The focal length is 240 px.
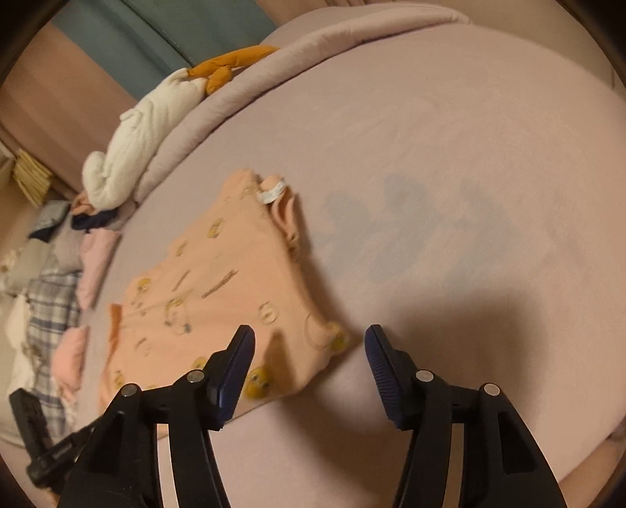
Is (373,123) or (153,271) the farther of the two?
(153,271)

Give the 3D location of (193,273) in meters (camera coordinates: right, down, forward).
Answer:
(-0.115, 0.005, 0.212)

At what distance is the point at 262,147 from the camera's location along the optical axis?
0.302 metres

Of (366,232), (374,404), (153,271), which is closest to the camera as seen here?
(374,404)

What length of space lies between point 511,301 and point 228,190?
270 millimetres

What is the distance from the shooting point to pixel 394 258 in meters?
0.142

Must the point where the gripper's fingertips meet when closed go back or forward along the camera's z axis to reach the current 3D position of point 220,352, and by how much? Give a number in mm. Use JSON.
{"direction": "back", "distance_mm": 39}

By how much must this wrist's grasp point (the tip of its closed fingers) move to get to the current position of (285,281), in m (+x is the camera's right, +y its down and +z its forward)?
(-0.018, -0.028, 0.021)

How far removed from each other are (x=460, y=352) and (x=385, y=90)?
30.1cm

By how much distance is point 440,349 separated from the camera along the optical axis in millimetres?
106

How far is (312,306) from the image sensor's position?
0.137m

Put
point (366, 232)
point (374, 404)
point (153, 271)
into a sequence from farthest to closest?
point (153, 271), point (366, 232), point (374, 404)

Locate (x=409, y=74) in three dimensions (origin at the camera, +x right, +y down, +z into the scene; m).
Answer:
(0.133, -0.267, 0.232)

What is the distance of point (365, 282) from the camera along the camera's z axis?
0.475ft

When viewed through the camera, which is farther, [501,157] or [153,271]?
[153,271]

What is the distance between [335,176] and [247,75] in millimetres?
451

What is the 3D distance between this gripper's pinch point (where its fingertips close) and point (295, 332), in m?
0.011

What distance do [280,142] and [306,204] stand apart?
14.1 centimetres

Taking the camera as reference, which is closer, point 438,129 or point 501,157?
point 501,157

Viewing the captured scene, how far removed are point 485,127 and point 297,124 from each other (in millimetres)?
235

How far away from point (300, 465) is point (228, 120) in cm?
62.7

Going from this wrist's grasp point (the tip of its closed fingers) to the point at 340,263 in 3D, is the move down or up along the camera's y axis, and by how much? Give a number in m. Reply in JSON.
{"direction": "up", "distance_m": 0.039}

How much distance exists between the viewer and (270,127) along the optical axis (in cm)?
32.6

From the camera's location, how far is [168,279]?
23.6cm

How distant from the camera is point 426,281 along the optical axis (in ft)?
0.414

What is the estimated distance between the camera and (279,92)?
40.2 cm

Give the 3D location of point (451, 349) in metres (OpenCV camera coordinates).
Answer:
(0.071, 0.041, 0.103)
